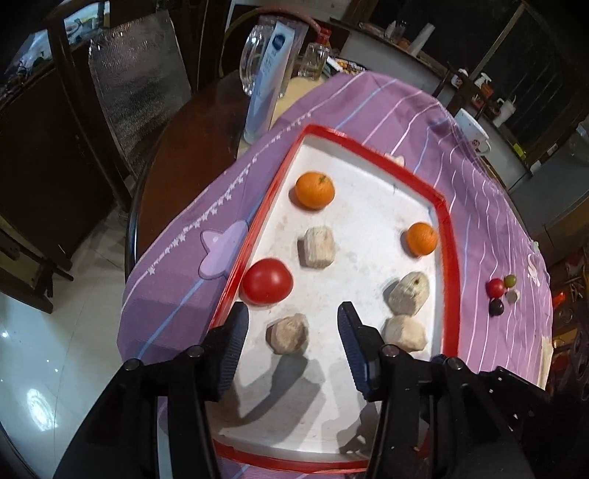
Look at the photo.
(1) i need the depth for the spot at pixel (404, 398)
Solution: About 5.2 cm
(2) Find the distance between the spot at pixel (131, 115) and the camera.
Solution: About 30.3 cm
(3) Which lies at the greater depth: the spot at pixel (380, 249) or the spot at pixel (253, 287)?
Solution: The spot at pixel (380, 249)
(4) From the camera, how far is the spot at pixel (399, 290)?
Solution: About 17.4 cm
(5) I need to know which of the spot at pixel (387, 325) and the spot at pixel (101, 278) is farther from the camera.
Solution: The spot at pixel (101, 278)
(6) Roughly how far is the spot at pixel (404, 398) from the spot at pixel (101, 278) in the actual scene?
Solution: About 114.1 cm
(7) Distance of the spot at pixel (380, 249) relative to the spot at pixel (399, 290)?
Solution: About 4.9 cm
